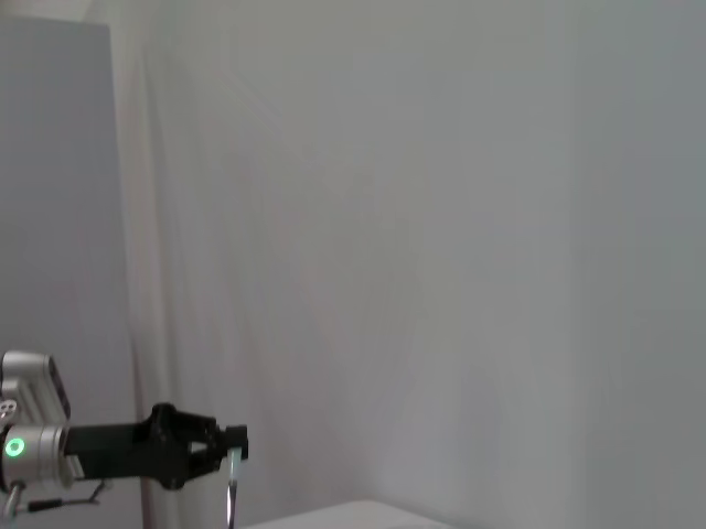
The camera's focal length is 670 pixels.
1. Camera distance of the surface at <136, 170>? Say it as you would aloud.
one thousand six hundred forty-four millimetres
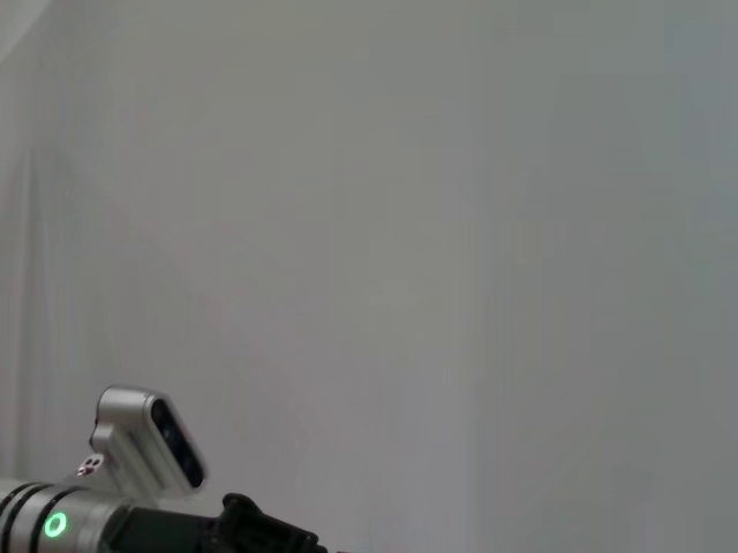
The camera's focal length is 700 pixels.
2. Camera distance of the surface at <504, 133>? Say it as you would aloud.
six hundred sixty millimetres
